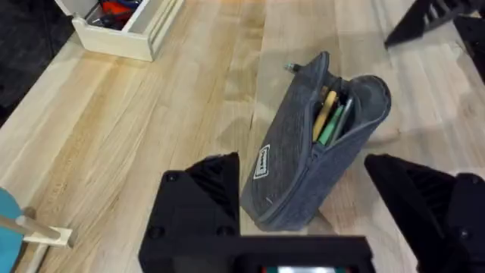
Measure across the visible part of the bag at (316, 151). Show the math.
True size ≈ 9.3 cm
Edge pixels: (269, 128), (347, 167)
Size in pixels = √((347 - 269)² + (167 - 128)²) = 87 px
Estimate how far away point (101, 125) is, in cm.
36.3
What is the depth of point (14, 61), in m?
1.60
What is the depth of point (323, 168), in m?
0.27
